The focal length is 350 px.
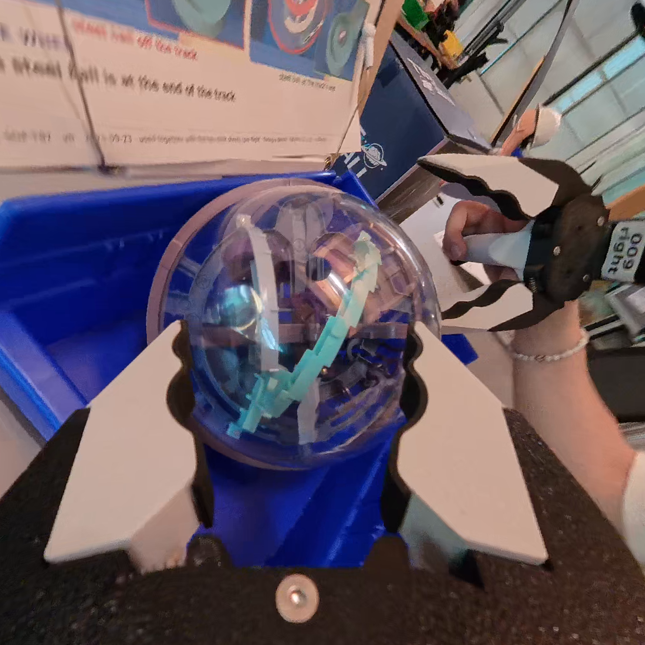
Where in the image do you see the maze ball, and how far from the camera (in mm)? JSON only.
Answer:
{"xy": [293, 324], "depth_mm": 137}

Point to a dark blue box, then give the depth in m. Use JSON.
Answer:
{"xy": [402, 130], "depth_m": 0.406}

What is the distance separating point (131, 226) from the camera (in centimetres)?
16.0

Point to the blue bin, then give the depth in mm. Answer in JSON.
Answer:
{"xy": [62, 256], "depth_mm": 142}

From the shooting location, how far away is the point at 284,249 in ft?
0.474

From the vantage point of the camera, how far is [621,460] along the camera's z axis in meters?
0.376

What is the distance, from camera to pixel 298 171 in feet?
0.859

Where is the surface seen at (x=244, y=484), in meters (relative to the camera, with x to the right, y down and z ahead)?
(-0.053, 0.110, 0.222)

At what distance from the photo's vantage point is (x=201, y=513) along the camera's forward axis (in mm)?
68

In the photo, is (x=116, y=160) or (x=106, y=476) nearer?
(x=106, y=476)

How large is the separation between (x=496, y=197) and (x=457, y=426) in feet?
0.707

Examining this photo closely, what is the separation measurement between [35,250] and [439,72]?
524.1 centimetres

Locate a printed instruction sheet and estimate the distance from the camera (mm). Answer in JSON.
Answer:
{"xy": [153, 98], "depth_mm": 152}

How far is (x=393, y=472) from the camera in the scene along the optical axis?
71 millimetres

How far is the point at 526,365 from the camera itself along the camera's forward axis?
392mm

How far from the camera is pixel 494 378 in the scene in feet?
2.143

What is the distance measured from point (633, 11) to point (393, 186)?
4596 mm

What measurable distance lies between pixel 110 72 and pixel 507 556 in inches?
7.39

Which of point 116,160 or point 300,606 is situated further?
point 116,160

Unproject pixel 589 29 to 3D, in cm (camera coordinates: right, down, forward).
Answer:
(372.9, -407.0, 571.1)
